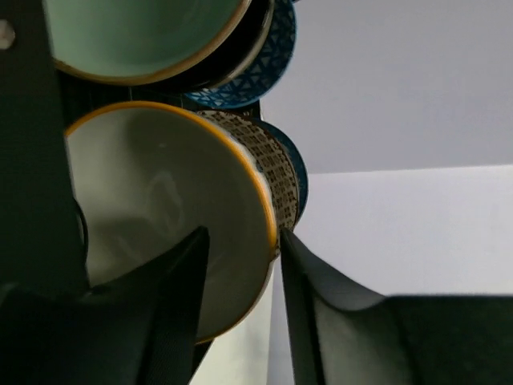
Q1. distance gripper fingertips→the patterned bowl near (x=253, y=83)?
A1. About 151 mm from the patterned bowl near (x=253, y=83).

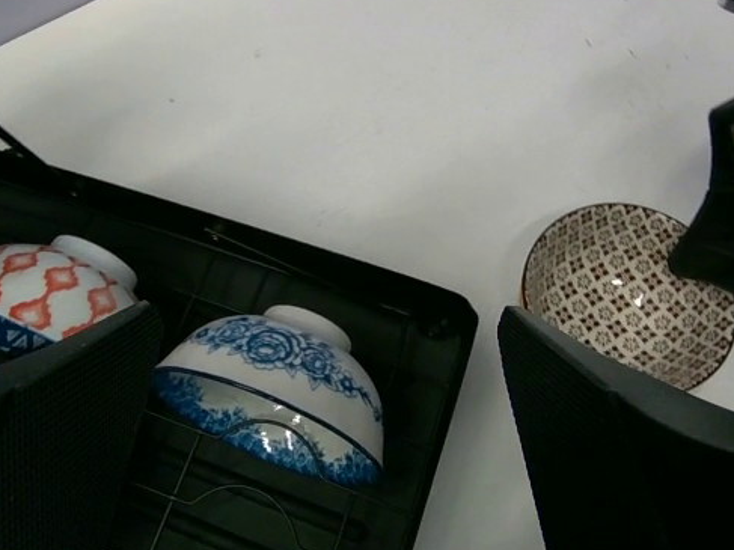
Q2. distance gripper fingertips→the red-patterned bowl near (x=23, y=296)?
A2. About 176 mm from the red-patterned bowl near (x=23, y=296).

